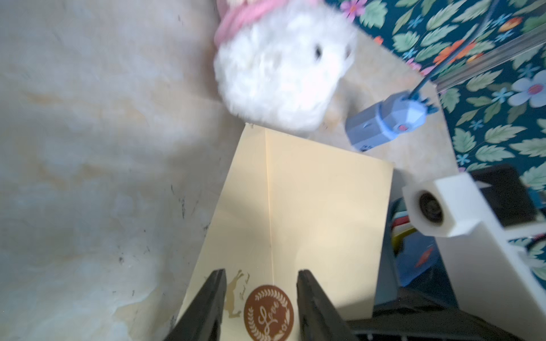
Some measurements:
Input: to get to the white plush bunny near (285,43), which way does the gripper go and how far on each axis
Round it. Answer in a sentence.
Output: It needs 0.02 meters right, 0.10 meters up and 0.11 meters forward.
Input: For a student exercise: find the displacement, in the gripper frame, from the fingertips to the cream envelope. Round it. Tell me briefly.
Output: 0.02 meters right, 0.01 meters up and 0.04 meters forward, gripper frame.
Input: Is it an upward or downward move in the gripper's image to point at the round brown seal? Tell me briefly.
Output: In the picture, down.
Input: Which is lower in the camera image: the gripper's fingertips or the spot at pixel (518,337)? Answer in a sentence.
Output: In the camera image, the spot at pixel (518,337) appears lower than the gripper's fingertips.
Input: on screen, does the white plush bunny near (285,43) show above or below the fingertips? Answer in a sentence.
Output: In the camera image, the white plush bunny near (285,43) is above the fingertips.
